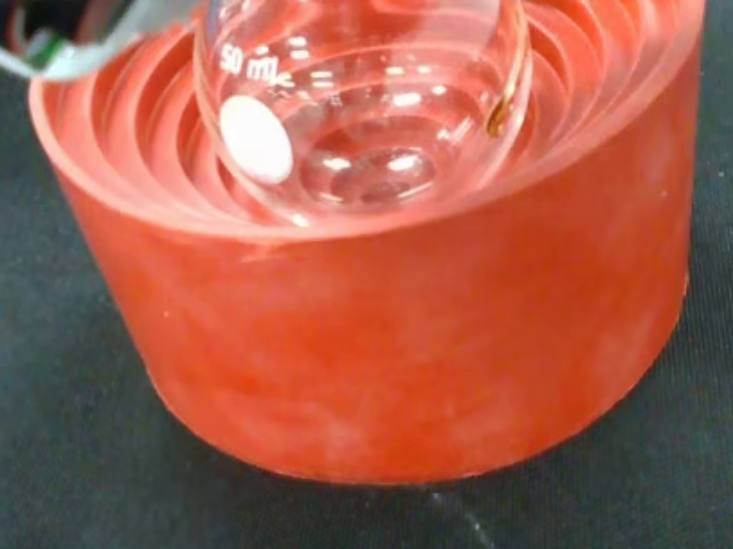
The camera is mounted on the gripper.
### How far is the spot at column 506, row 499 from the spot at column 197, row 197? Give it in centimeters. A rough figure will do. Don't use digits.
six centimetres

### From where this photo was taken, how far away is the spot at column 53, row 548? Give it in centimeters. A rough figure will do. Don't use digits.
sixteen centimetres

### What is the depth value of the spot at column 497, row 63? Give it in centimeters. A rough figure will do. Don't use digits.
fifteen centimetres

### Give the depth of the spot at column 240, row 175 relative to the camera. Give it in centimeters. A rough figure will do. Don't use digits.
fifteen centimetres

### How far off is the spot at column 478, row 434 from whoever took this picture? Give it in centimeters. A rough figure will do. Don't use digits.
fifteen centimetres

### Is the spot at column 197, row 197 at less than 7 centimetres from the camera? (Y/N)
N

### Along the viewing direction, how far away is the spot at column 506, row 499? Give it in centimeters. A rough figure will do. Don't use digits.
fifteen centimetres

